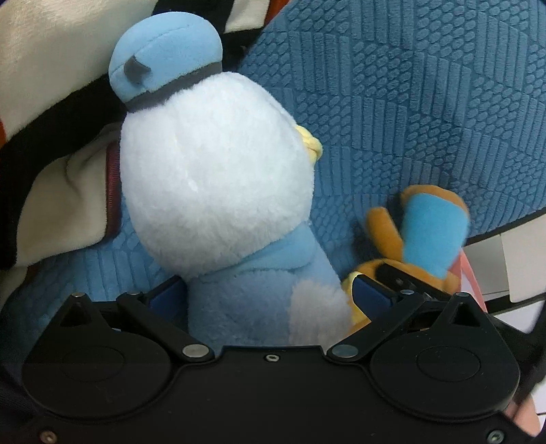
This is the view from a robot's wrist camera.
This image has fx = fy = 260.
Distance of pixel [436, 75] relative to the blue textured cushion located at [410, 102]? Measure in mm.

43 millimetres

What depth does the camera see pixel [99, 162] at? Measure in mm.

168 millimetres

how far away is the blue textured cushion located at [410, 102] from the camera in this shot
Measure in mm.

209 millimetres

Give the depth of pixel [139, 249] relative to the camera. Measure in mm.

175 millimetres

i need the depth for pixel [178, 39]
Measure in mm.

93 millimetres

Which is further into the scene, pixel [436, 75] or pixel [466, 308]?

pixel [436, 75]

